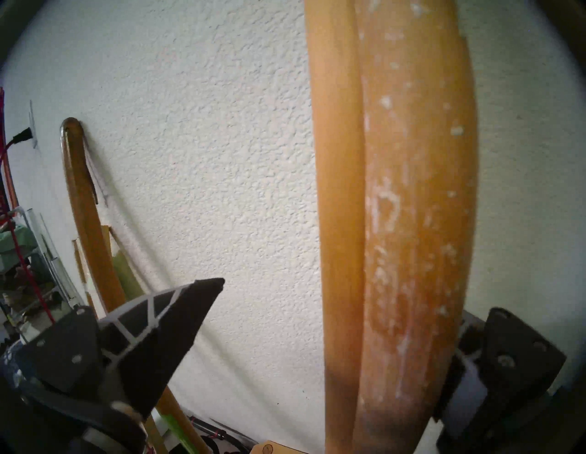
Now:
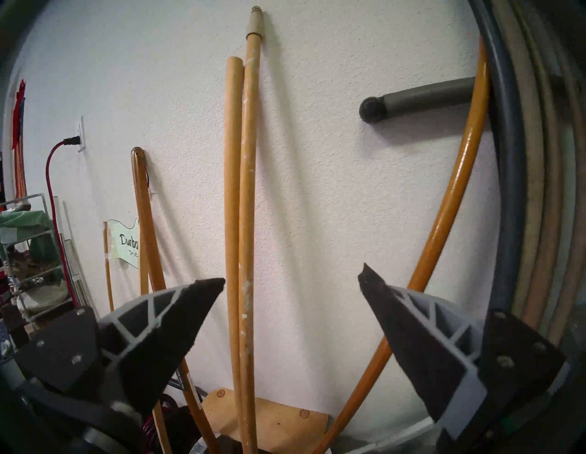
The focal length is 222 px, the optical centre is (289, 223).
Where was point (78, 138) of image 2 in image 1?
[29, 130]
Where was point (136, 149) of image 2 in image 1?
[66, 123]
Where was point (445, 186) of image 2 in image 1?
out of view
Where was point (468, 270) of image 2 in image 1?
out of view
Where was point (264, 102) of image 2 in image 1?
out of view
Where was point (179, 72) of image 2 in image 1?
out of view
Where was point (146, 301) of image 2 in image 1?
on the gripper
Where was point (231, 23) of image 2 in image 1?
out of view
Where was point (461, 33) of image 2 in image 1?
out of view
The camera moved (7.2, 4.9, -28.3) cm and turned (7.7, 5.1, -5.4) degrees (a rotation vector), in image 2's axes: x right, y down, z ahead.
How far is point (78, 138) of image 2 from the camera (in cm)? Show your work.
Match in image 1: (29, 130)
Lens distortion: too large to triangulate
Estimated depth ≈ 61.9 cm
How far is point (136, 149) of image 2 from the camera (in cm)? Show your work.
Match in image 1: (66, 123)
Lens distortion: too large to triangulate
Estimated depth ≈ 50.1 cm
